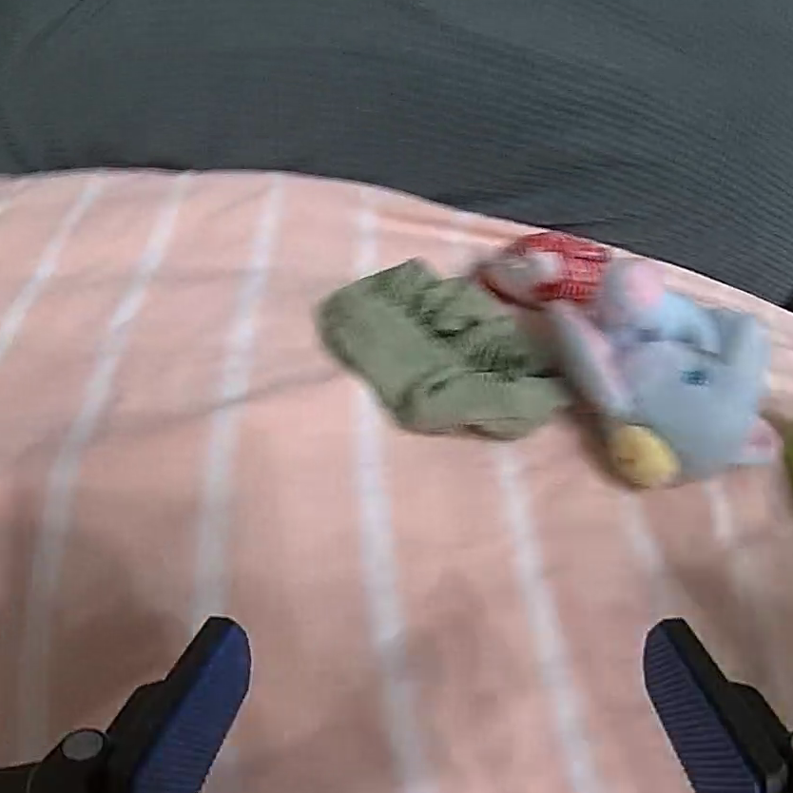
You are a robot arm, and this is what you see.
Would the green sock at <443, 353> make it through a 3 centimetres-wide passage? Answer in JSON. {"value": false}
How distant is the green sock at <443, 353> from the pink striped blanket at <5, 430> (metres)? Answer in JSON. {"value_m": 0.171}
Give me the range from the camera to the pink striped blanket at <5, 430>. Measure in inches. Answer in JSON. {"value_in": 6.4}
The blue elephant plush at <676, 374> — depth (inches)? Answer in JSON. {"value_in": 8.7}
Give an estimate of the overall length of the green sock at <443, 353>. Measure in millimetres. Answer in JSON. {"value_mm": 91}
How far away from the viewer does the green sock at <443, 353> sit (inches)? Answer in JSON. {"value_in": 8.9}
